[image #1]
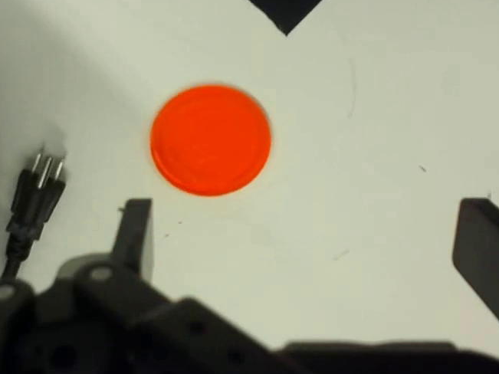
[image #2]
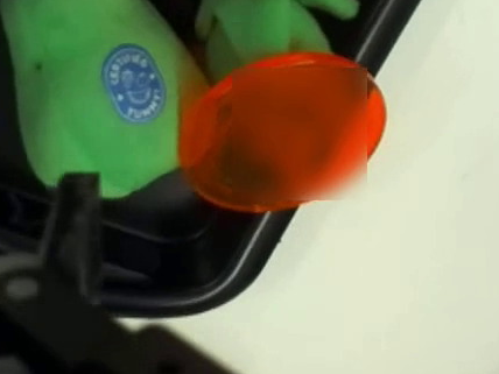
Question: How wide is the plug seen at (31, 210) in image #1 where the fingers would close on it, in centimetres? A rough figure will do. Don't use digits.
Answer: two centimetres

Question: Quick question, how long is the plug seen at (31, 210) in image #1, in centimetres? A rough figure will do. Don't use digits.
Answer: seven centimetres

